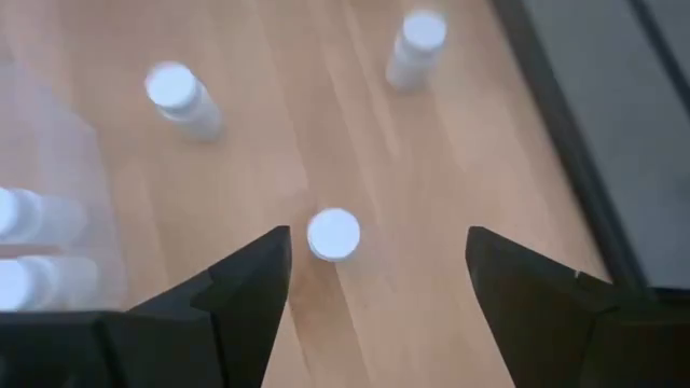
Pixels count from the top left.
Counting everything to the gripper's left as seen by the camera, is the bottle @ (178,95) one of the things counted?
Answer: yes
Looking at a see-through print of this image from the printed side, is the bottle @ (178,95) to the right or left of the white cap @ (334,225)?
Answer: left
